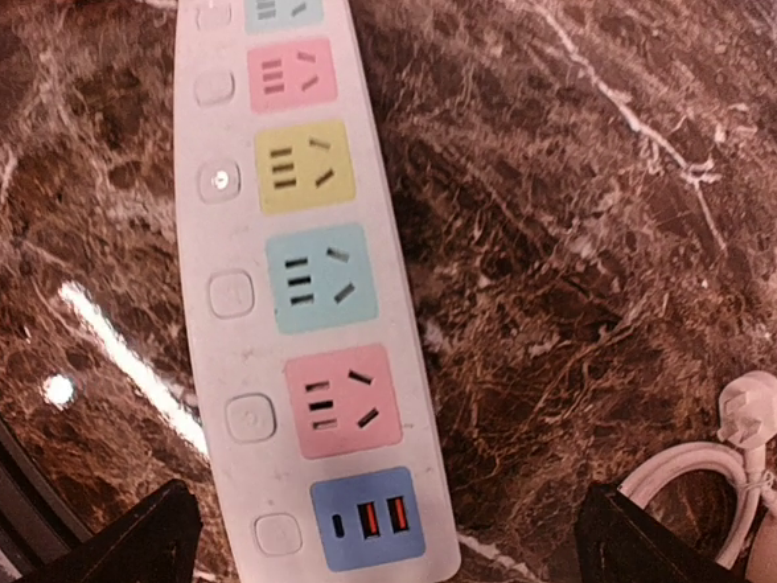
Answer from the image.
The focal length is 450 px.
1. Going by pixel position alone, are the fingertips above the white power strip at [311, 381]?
No.
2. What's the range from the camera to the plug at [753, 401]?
Somewhere near 6.3 inches.
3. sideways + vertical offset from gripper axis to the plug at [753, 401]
Move the gripper 6.8 inches to the right and 1.2 inches down.
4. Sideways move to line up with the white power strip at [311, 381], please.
It comes to 1.0 inches to the left.
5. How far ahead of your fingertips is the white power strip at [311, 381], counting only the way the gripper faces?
Around 2.1 inches forward.
